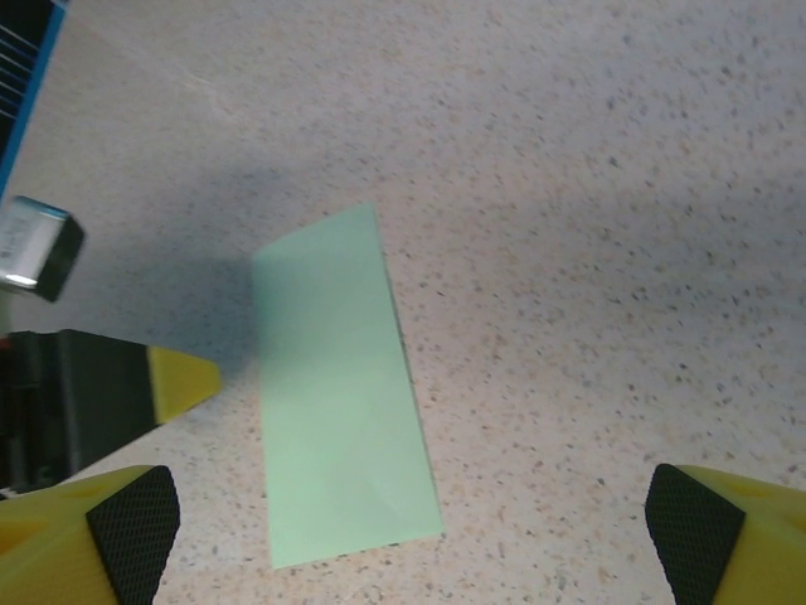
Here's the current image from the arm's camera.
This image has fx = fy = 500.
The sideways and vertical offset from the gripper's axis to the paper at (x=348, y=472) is 3.2 centimetres to the left and 12.1 centimetres down.
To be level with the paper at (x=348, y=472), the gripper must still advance 12.7 centimetres.
